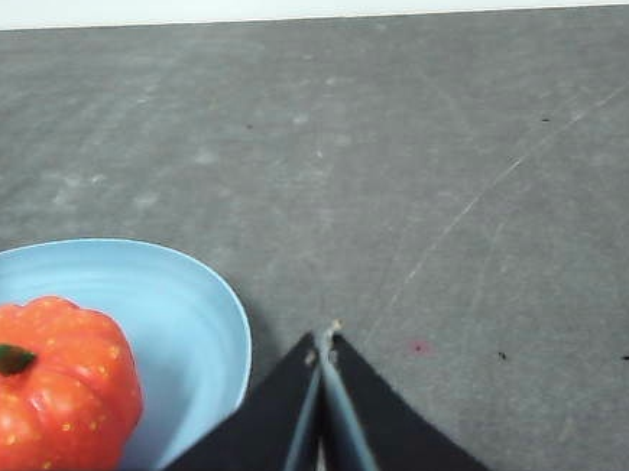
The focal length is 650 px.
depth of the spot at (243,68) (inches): 24.5
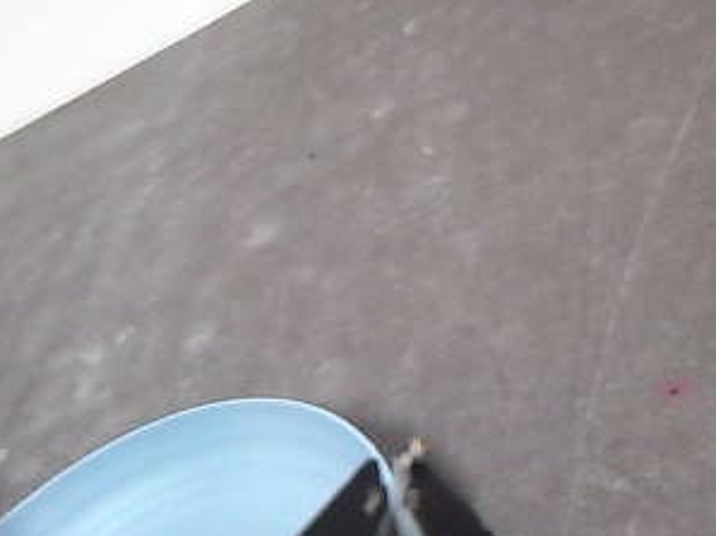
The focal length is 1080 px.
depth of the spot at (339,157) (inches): 19.8
